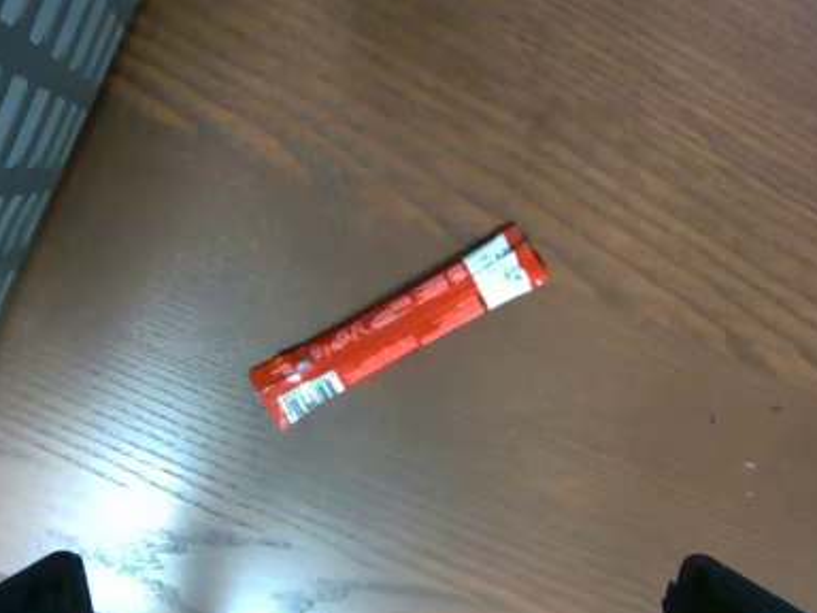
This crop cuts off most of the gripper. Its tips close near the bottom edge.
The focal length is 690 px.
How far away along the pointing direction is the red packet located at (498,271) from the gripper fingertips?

263 millimetres

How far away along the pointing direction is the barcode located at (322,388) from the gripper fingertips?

240 millimetres

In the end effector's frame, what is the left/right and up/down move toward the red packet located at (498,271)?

right 64 millimetres and down 49 millimetres

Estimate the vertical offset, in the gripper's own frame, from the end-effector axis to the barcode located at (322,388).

down 104 millimetres

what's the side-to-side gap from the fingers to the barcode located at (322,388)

left 26 millimetres

